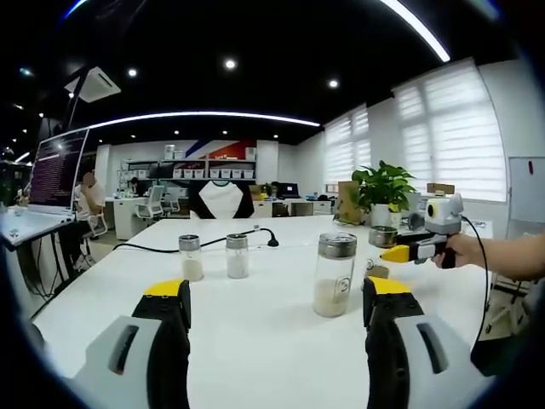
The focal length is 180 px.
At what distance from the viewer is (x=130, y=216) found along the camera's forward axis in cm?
238.6

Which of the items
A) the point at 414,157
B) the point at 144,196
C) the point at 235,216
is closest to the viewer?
the point at 235,216

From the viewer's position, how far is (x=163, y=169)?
10.050 feet

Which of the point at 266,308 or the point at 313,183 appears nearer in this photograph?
the point at 266,308

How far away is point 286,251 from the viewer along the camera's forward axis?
0.523 meters

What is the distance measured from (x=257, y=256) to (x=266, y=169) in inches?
197.08

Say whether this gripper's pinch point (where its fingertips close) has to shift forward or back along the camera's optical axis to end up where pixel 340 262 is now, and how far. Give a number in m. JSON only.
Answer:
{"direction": "forward", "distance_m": 0.086}

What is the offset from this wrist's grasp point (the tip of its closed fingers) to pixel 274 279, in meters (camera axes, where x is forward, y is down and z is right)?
(0.220, 0.109, -0.006)

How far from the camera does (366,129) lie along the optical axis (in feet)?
9.363

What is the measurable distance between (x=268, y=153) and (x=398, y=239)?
536.0 centimetres

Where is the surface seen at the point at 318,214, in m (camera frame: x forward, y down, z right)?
(3.320, 0.227, 0.742)

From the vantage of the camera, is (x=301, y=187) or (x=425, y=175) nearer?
(x=425, y=175)

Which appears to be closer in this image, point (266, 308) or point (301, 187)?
point (266, 308)

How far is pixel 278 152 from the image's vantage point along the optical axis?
18.202ft

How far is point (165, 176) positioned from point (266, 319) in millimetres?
3758

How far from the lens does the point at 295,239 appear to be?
2.143ft

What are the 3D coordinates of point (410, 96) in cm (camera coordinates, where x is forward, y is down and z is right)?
(174.8, -155.3, 194.8)

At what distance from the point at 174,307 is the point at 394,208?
0.975m

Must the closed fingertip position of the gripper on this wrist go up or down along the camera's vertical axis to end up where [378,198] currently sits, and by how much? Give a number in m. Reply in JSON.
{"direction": "up", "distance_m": 0.072}

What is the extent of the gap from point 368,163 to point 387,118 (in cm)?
90.5

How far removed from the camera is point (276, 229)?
82.7 cm

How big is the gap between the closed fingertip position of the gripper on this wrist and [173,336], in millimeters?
86

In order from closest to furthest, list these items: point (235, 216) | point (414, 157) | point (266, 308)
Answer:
point (266, 308) → point (235, 216) → point (414, 157)

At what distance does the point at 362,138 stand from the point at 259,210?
2.337 m

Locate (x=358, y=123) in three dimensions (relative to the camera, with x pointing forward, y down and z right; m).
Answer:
(3.036, -1.537, 1.579)

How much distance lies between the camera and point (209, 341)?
15.7 cm

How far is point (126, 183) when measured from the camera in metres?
4.032
